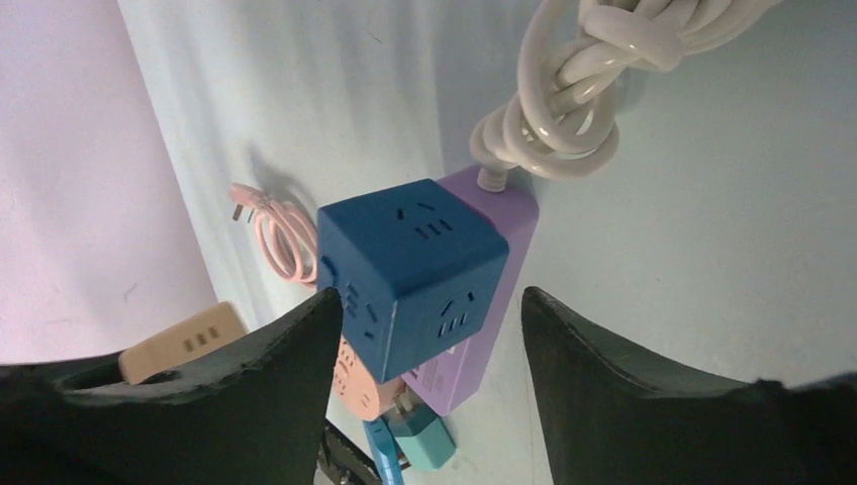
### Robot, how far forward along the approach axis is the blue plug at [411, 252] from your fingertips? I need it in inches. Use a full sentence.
The approach-axis offset between the TCP and the blue plug at [411, 252] is 1 inch.

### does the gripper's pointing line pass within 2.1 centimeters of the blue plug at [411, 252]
yes

